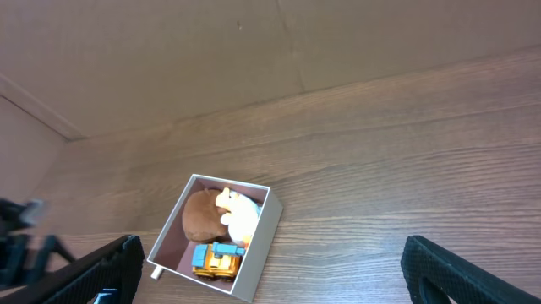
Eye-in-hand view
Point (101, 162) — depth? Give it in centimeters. 89.5
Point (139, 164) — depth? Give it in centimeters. 82.6
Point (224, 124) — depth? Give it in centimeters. 80.5
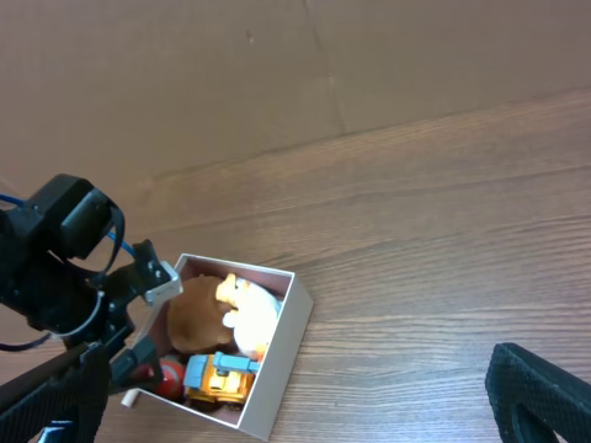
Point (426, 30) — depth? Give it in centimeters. 59.7
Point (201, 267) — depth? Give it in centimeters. 60.9
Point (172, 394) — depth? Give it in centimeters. 51.0
